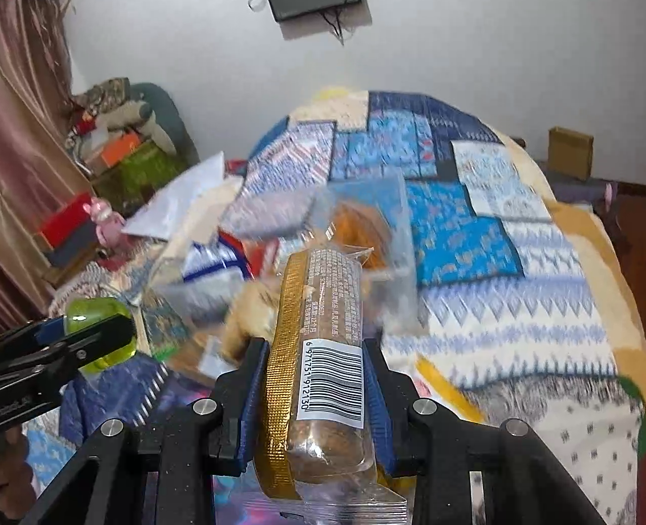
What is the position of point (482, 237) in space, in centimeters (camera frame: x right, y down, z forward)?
(17.9, -2.9, 31.8)

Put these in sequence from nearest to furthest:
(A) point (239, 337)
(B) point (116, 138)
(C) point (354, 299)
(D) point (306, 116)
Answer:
(C) point (354, 299)
(A) point (239, 337)
(D) point (306, 116)
(B) point (116, 138)

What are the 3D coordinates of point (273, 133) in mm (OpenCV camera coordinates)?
(-122, -326, 739)

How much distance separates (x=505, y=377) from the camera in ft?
0.63

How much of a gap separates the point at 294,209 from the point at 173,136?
1.43m

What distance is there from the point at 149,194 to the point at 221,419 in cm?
139.5

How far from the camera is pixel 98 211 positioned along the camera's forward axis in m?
0.92

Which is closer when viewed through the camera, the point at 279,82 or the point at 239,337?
the point at 239,337

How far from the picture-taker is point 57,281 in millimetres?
867

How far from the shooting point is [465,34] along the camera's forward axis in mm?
968

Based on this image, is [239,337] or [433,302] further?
[433,302]

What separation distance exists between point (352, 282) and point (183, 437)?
8.7 centimetres

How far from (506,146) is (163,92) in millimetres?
1732

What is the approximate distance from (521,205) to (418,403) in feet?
1.28

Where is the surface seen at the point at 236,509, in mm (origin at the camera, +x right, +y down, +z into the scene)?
(-58, 171, 161)

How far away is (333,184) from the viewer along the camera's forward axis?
0.35 m

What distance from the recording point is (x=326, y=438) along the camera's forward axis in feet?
0.27

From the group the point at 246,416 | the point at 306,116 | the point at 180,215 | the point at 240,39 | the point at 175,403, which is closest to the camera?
the point at 246,416

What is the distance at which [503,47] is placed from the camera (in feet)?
3.10

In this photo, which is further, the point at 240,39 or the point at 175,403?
the point at 240,39

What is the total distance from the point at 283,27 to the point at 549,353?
5.027 feet

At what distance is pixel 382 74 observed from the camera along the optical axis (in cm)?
121.2

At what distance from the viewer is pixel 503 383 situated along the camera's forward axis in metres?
0.19
